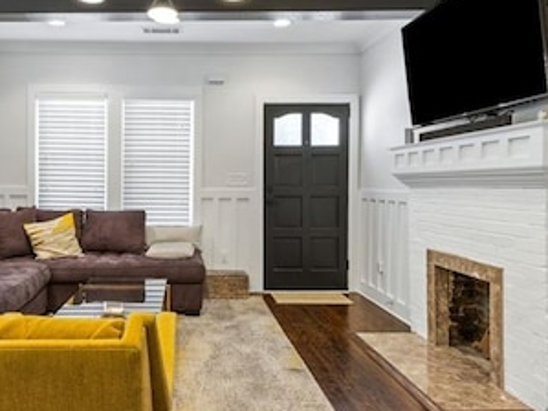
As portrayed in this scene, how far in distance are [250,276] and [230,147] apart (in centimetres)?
143

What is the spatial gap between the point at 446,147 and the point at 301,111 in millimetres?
2573

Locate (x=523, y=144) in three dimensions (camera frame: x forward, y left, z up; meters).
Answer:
(3.08, -1.26, 0.32)

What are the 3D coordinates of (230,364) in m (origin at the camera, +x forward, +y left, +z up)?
(3.64, 0.31, -1.04)

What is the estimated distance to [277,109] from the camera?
20.2ft

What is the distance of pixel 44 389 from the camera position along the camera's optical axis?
52.3 inches

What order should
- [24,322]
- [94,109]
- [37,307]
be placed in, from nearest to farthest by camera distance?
[24,322] → [37,307] → [94,109]

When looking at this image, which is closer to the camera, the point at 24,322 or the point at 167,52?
the point at 24,322

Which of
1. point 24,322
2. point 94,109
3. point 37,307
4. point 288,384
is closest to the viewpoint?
point 24,322

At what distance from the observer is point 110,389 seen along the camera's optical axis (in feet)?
4.44

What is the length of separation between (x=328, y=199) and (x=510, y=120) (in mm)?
3053

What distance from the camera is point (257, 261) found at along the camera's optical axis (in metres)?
6.11

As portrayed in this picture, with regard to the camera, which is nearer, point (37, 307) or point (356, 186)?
point (37, 307)

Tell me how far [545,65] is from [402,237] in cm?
243

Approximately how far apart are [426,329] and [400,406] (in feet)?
4.13

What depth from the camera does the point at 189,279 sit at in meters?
4.82

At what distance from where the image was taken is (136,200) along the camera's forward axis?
591cm

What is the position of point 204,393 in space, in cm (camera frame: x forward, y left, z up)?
(312, 41, -107)

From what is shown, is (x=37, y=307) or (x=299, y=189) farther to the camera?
(x=299, y=189)

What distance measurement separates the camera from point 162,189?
594cm

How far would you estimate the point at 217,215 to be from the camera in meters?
6.06

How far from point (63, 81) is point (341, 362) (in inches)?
162

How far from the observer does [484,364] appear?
3.87 m
